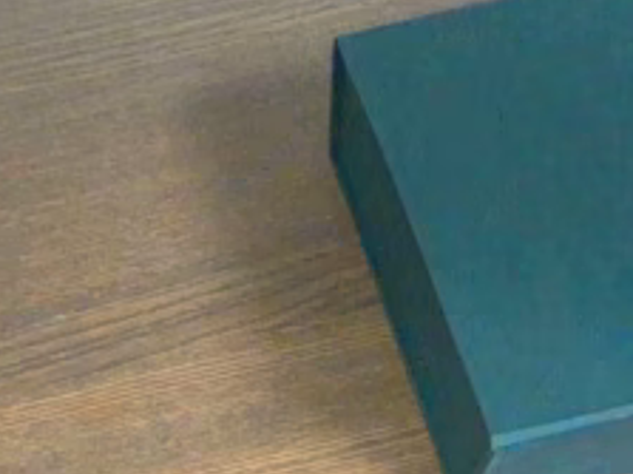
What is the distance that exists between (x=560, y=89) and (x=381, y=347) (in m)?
0.13

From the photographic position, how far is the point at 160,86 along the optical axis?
1.591 feet

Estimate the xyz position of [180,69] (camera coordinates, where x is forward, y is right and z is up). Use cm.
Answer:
(49.1, -7.4, 8.9)

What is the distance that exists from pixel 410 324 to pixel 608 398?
89 mm

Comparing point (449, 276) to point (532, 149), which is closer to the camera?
point (449, 276)

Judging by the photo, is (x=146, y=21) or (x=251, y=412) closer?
(x=251, y=412)

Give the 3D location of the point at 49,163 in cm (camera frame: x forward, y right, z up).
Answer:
(45.9, -13.7, 3.8)

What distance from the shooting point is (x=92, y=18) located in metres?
0.51

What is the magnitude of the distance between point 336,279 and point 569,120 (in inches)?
4.77

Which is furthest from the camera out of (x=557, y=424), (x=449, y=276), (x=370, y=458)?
(x=370, y=458)

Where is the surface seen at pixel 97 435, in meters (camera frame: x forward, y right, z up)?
(0.385, -0.094, -0.086)

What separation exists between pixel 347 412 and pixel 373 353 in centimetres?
3.0

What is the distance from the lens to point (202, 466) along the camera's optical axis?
0.38m

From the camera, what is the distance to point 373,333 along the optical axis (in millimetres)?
414

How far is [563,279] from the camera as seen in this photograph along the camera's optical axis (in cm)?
33.3

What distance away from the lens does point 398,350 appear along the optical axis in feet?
1.34

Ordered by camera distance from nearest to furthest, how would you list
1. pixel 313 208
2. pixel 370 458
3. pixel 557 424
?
pixel 557 424 < pixel 370 458 < pixel 313 208

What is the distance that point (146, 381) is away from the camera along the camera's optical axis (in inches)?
15.71

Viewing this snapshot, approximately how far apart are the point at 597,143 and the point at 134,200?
21.0 centimetres

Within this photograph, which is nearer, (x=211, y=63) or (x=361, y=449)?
(x=361, y=449)

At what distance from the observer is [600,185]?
353 mm

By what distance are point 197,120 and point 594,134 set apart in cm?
19.7

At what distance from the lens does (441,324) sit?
335mm
